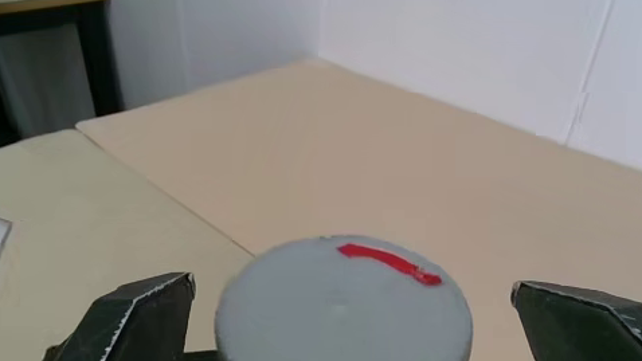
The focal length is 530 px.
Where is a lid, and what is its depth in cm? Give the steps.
Location: (344, 329)
Opposite edges: (216, 340), (470, 340)
Apparent size = 470 - 216 = 254 px
True size: about 4.2 cm
Distance from the camera = focal length * true size / apparent size = 530 * 4.2 / 254 = 8.8 cm
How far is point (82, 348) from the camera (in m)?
0.07
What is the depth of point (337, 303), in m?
0.09
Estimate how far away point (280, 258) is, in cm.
9.9
